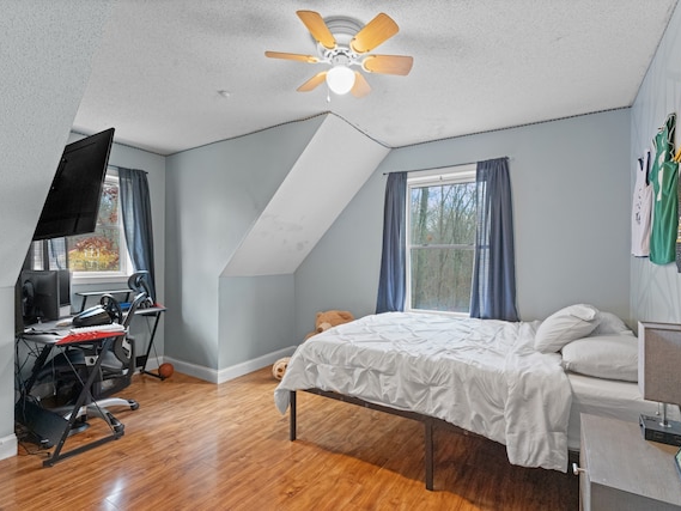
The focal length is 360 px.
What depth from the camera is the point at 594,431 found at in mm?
1474

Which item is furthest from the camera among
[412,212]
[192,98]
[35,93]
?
[412,212]

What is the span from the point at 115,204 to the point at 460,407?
158 inches

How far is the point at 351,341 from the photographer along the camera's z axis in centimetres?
263

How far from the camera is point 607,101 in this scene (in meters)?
2.87

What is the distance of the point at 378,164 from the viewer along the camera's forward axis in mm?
4285

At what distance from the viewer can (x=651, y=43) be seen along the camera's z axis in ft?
6.82

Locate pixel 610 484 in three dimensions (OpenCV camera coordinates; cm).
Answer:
(86, 73, 113)

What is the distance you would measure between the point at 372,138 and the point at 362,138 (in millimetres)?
175

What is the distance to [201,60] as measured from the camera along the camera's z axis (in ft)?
7.68

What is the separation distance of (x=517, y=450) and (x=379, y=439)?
3.58 ft

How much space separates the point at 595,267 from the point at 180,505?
352 cm

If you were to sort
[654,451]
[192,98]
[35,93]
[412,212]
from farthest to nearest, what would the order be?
1. [412,212]
2. [192,98]
3. [35,93]
4. [654,451]

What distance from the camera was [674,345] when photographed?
51.0 inches

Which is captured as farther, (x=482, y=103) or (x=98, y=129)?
(x=98, y=129)

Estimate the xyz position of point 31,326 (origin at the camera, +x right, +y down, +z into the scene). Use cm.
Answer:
(-239, 55, 289)

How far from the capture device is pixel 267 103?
3.01 m

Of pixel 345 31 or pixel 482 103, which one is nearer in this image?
pixel 345 31

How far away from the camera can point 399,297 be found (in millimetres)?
4092

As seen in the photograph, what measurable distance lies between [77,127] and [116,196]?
33.4 inches

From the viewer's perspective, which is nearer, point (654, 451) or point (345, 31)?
point (654, 451)

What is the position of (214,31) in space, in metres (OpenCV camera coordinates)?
(-0.70, -1.25, 2.05)

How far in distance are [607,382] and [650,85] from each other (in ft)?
6.34
